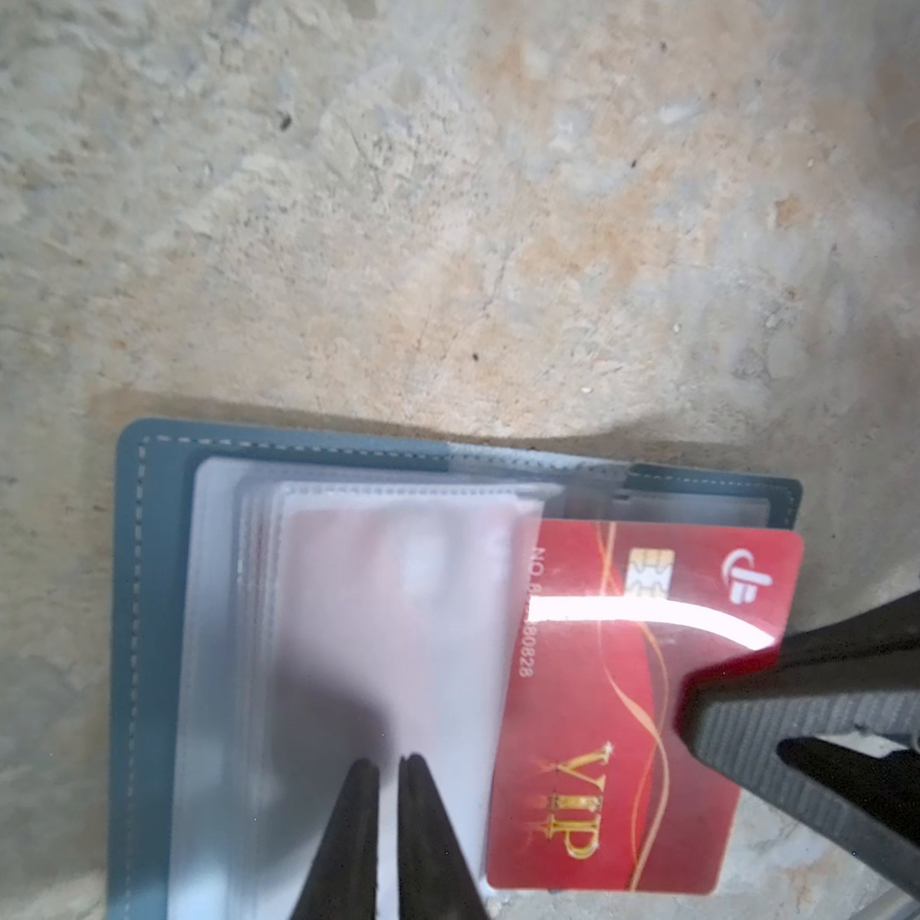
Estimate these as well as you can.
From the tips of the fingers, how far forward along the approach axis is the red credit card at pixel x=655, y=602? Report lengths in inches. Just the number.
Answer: 0.8
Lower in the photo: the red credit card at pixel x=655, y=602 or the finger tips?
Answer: the finger tips
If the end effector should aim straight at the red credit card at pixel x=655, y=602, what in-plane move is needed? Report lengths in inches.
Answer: 2.2 to the right; 0.9 up
